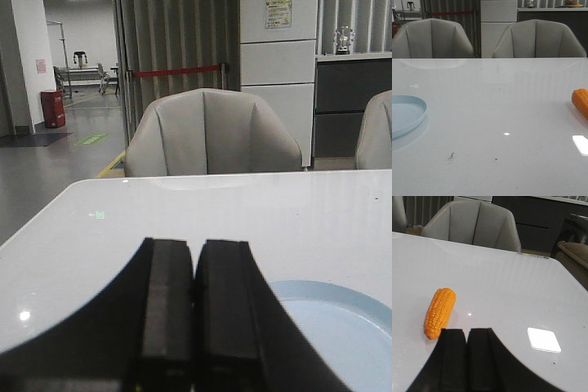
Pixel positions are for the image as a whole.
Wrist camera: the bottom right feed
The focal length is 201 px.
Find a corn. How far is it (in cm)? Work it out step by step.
Location: (439, 313)
Endpoints: (428, 309), (449, 317)
Span in the image = sqrt((449 - 428)^2 + (317 - 309)^2) = 22 px
Physical span ≈ 4.2 cm
Depth = focal length * physical span / span in the image = 201 * 4.2 / 22 = 38.4 cm
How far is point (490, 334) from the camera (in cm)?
10.9
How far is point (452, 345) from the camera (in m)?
0.099
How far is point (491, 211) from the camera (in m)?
1.003
